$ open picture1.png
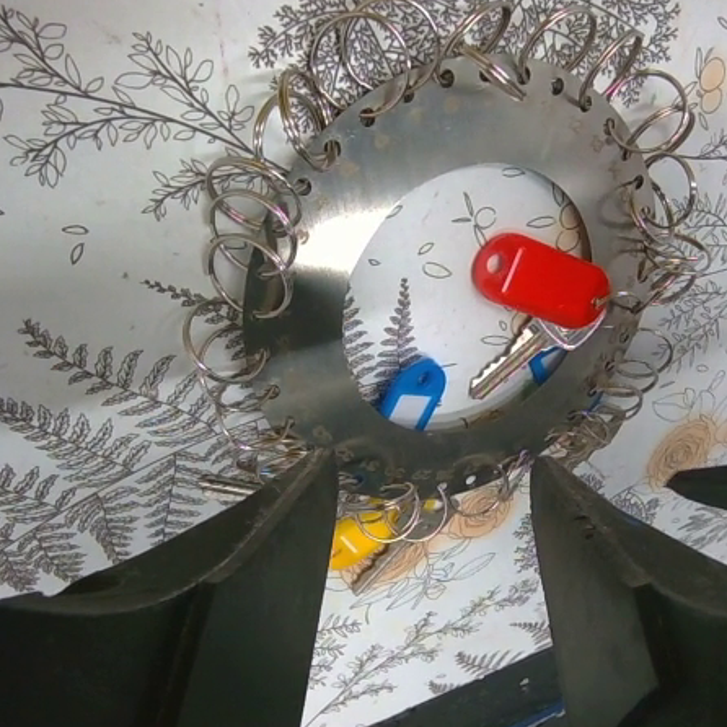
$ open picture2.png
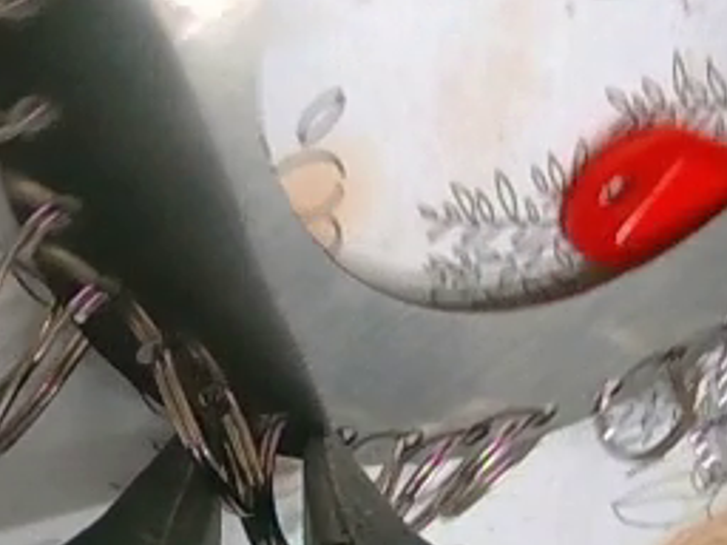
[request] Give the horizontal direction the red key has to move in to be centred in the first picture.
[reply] Left.
